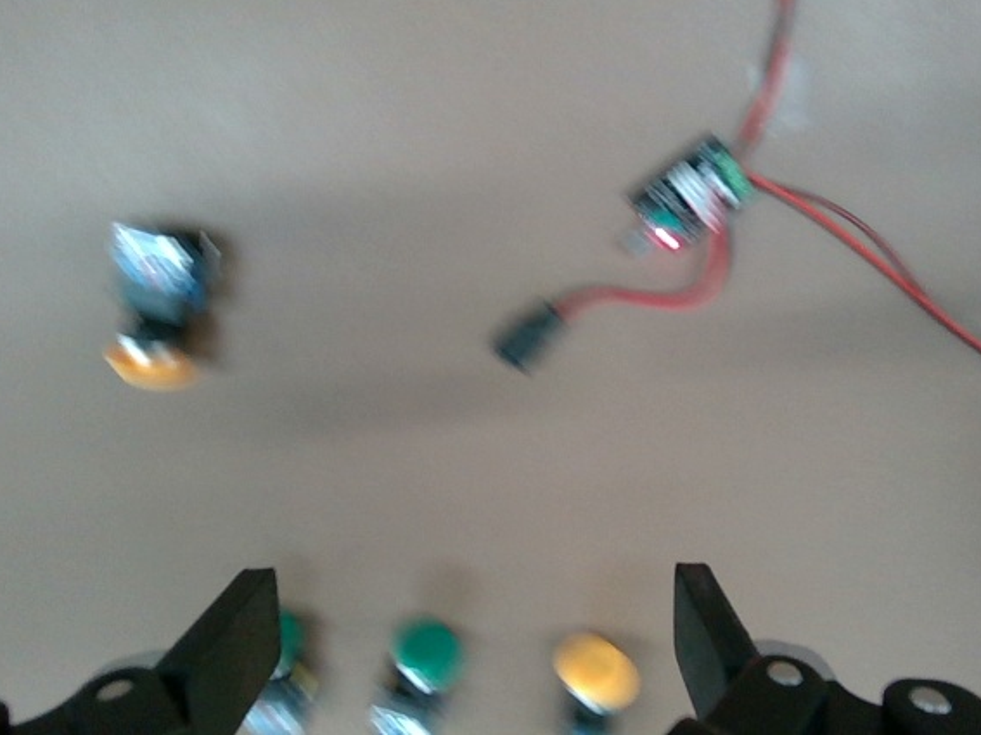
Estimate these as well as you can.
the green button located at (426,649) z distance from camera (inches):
15.8
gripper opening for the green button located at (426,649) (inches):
1.7
